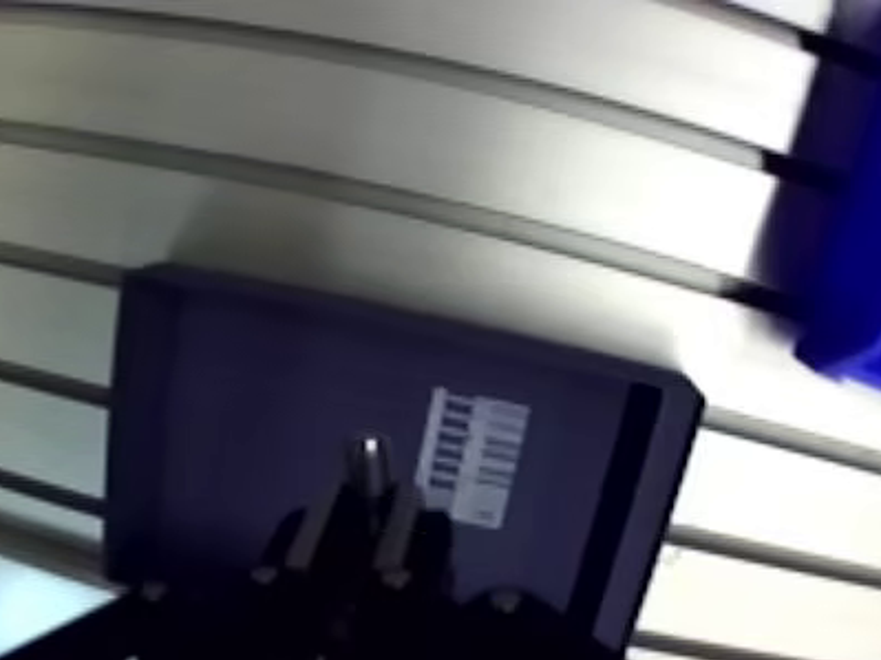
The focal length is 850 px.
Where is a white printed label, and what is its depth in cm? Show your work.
Pixel: (478, 424)
Edge pixels: (455, 518), (482, 398)
Size in the image = √((482 - 455)² + (518 - 398)²) = 123 px
Physical size ≈ 4.9 cm
Distance = focal length · physical size / size in the image = 850 · 4.9 / 123 = 33.9 cm
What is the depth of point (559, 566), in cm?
33.2
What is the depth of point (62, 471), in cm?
32.3
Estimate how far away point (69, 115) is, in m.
0.28
